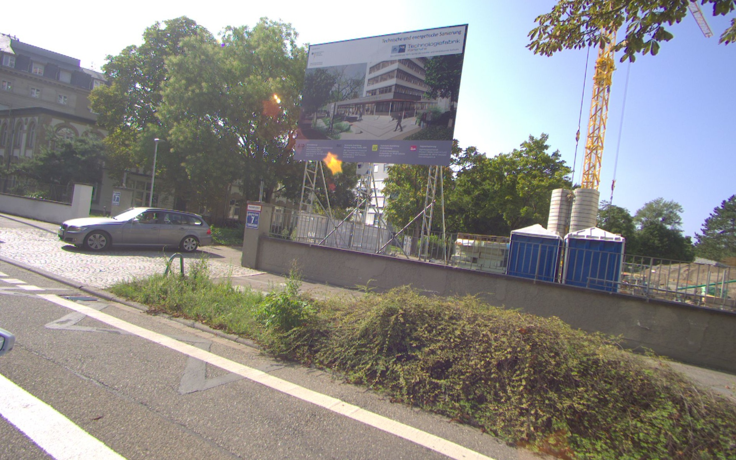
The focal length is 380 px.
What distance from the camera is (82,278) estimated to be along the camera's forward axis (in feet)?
25.1

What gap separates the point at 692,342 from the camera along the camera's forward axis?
6714 millimetres

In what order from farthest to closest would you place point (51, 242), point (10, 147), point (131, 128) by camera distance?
1. point (10, 147)
2. point (131, 128)
3. point (51, 242)

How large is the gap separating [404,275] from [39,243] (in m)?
11.3

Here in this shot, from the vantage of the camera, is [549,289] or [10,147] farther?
[10,147]

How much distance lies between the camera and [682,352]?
6.77 meters

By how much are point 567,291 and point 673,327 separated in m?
1.79

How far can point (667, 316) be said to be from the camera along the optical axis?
6.90m

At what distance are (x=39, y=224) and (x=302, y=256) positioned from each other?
13.7 meters

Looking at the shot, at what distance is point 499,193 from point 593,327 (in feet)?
104

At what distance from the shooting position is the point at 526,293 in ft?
26.3

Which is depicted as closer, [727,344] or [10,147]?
[727,344]

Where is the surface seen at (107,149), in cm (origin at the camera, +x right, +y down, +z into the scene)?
(-1965, -654, 2839)

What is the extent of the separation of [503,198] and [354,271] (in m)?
25.5

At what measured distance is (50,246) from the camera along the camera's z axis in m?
11.3

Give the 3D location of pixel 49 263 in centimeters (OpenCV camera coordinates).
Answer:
(-729, 52, 860)

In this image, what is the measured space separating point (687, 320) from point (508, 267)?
3.48 m

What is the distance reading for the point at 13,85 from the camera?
49769 mm

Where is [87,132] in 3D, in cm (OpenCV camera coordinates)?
(-2068, -765, 2777)

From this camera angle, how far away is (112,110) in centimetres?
2975

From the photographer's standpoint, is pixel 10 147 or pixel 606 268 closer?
pixel 606 268

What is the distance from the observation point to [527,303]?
798cm

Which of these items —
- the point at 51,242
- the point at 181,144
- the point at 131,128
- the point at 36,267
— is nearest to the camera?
the point at 36,267
